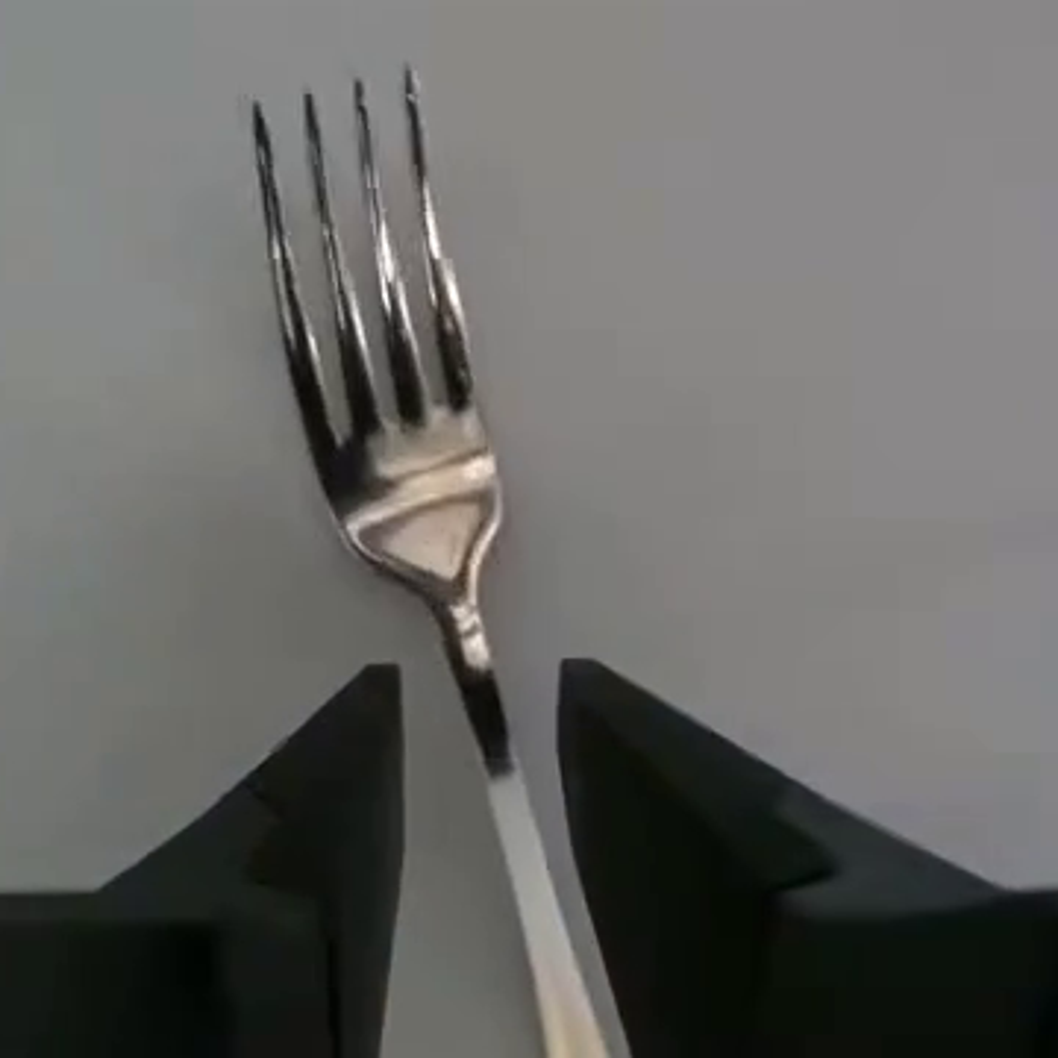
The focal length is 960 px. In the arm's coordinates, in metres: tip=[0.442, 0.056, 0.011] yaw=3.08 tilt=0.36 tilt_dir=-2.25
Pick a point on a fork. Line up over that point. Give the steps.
Fork: at (424, 506)
Spot straight below the gripper: (478, 705)
Error right in the image ≈ -0.006 m
Error up in the image ≈ 0.024 m
Image right, in the arm's axes = (cos(yaw), sin(yaw)) = (cos(3.08), sin(3.08)) = (-0.998, 0.062)
Image up, in the arm's axes = (-sin(yaw), cos(yaw)) = (-0.062, -0.998)
Move = error right * image right + error up * image up = -0.006 * (-0.998, 0.062) + 0.024 * (-0.062, -0.998) = (0.005, -0.024) m
Target = tip + move = (0.442, 0.056) + (0.005, -0.024) = (0.447, 0.032) m
Length of the move = sqrt(0.005^2 + (-0.024)^2) = 0.025 m
Lined up before moving (within 0.02 m)? 0.025 >= 0.02, so no
